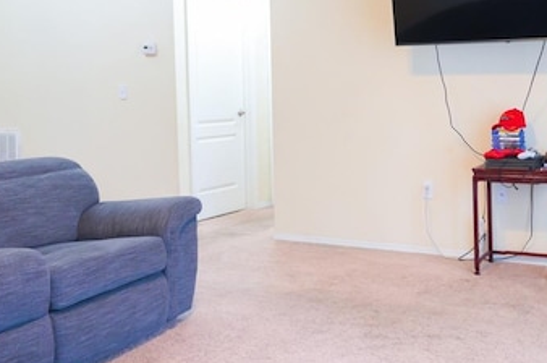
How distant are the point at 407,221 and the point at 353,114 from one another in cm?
83

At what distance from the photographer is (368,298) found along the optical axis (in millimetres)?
3491

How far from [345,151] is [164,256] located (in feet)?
6.12

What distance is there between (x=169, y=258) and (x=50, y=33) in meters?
3.60

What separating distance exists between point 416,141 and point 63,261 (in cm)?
246

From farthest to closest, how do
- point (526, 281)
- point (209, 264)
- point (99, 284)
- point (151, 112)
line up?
point (151, 112)
point (209, 264)
point (526, 281)
point (99, 284)

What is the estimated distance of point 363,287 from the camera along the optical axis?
3.69 metres

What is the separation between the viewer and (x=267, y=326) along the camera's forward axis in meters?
3.17

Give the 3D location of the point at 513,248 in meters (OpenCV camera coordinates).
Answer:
(1.53, 0.43, 4.04)

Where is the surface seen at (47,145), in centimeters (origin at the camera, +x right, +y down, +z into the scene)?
(-199, -34, 618)

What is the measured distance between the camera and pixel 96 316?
2768 millimetres

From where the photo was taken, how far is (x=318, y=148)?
15.5 ft

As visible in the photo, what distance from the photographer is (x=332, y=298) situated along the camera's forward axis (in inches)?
139

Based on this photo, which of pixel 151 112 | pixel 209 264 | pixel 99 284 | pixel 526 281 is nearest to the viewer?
pixel 99 284

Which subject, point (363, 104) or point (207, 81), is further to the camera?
point (207, 81)

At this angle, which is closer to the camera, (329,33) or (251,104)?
(329,33)

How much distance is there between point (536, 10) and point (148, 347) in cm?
267

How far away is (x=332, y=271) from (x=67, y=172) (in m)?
1.62

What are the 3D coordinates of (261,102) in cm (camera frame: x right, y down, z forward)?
(-11, -77, 644)

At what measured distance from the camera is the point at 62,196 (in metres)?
3.39

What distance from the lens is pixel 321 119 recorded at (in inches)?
185

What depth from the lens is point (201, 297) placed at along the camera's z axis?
12.1ft

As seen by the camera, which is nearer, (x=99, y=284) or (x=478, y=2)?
(x=99, y=284)
